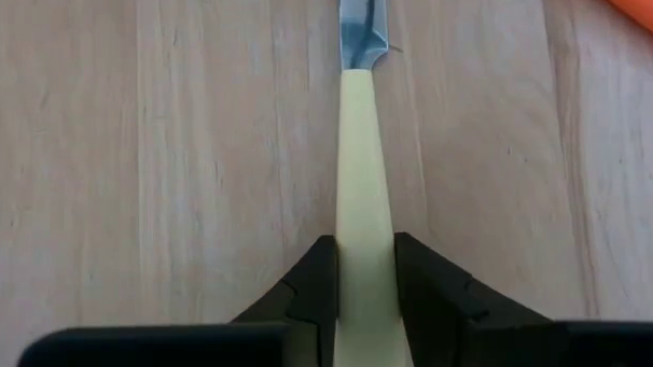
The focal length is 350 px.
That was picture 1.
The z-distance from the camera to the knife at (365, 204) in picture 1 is 10 centimetres.
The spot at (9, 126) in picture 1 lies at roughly 11 centimetres from the camera.
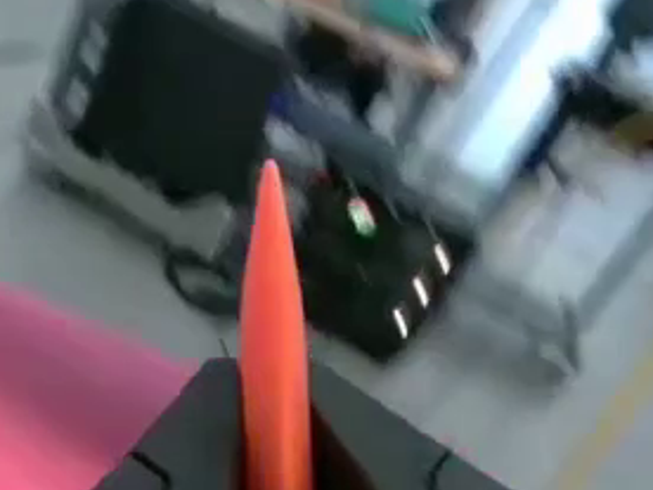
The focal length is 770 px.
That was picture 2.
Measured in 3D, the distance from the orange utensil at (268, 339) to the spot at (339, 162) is 235 centimetres.
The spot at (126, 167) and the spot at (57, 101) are 37 centimetres apart.
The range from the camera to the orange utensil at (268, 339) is 9 centimetres.
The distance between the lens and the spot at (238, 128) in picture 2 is 220 centimetres.
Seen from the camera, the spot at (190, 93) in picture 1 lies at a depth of 11 centimetres.
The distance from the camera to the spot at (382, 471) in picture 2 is 7 centimetres.
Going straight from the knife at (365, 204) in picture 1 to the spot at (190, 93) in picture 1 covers 6 centimetres.
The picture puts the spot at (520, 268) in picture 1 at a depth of 10 centimetres.
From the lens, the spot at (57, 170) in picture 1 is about 11 centimetres away.
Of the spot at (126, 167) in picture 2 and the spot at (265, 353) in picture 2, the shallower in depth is the spot at (265, 353) in picture 2.
